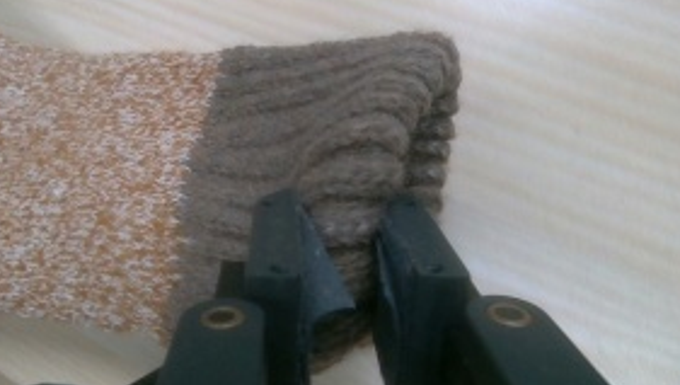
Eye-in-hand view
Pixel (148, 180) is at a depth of 13 cm.
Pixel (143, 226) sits 12 cm from the camera.
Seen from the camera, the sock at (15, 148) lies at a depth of 14 cm.
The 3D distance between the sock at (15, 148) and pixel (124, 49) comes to 7 cm.
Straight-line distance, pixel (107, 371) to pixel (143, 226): 6 cm.
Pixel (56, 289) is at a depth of 12 cm.
